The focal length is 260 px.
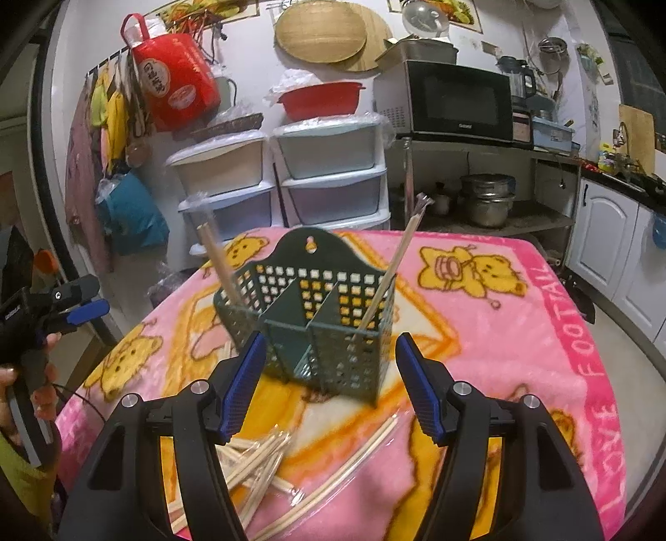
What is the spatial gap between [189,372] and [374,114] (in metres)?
0.764

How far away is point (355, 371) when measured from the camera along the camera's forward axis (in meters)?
0.223

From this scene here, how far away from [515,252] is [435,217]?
60.8 centimetres

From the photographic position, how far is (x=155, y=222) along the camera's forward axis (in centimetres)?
90.1

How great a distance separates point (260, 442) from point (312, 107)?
819 millimetres

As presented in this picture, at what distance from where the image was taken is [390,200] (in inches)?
40.64

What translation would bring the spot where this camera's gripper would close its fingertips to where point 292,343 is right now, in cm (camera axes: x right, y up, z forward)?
(-3.7, -3.0, 10.8)

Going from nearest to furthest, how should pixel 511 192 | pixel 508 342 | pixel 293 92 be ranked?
pixel 508 342
pixel 293 92
pixel 511 192

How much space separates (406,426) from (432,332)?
140mm

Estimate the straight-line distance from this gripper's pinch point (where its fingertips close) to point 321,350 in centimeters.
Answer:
10.0

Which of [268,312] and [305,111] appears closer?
[268,312]

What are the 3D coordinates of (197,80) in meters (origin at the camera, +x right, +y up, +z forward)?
(-0.461, 0.670, 0.601)

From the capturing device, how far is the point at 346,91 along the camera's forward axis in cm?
63.6

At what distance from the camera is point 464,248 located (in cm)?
49.7

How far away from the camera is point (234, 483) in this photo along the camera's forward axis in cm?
15.6

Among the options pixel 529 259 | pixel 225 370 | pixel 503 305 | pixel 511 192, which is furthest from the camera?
pixel 511 192

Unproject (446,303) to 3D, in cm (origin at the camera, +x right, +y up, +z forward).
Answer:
(17.6, -4.5, 35.9)

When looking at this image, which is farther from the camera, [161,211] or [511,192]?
[161,211]

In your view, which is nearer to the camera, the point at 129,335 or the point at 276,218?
the point at 129,335

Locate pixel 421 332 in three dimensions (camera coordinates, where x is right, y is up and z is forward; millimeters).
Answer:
(120, -77, 318)

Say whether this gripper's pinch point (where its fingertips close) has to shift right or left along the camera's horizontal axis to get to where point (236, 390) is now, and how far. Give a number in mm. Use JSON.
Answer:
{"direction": "left", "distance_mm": 34}

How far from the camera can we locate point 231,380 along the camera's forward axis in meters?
0.081

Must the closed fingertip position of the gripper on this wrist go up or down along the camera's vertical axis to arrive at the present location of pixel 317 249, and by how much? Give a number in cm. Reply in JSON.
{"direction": "up", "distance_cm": 6.1}

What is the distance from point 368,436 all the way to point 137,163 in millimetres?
1175

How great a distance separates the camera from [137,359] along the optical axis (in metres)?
0.321

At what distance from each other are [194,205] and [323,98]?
20.59 inches

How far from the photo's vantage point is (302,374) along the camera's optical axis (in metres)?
0.265
